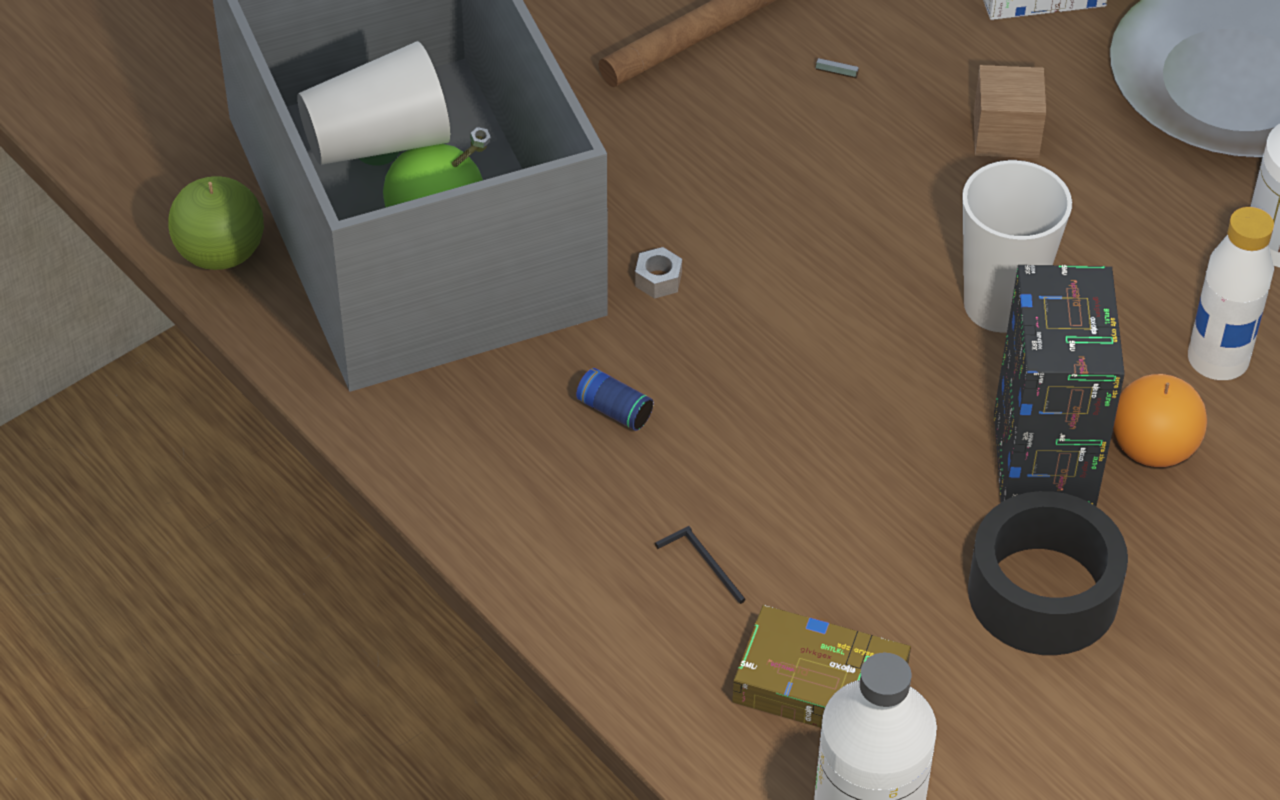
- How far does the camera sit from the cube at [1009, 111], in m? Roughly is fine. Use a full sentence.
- The distance between the lens and the cube at [1009, 111] is 2.2 metres.
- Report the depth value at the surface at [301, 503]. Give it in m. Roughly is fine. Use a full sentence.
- The z-distance from the camera to the surface at [301, 503] is 2.9 metres.
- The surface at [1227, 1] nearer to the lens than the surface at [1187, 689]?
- No
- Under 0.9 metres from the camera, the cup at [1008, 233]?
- No
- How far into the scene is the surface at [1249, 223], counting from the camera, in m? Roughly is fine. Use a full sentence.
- The scene depth at the surface at [1249, 223] is 2.0 metres.
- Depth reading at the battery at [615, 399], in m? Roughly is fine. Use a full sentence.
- The battery at [615, 399] has a depth from the camera of 2.0 metres.
